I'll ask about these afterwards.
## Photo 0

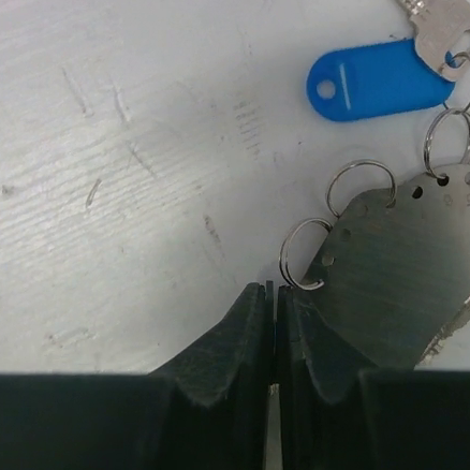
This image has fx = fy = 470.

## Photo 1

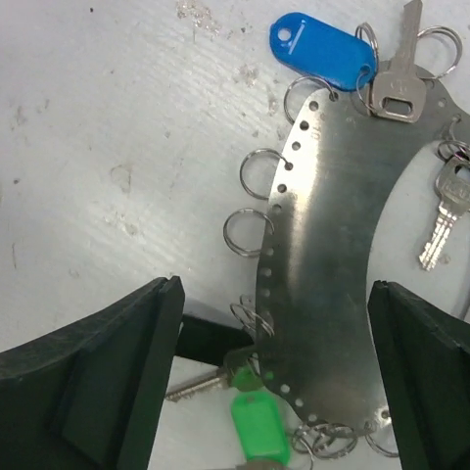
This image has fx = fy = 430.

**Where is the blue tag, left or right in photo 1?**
Right

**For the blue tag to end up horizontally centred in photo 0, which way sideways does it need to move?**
Left

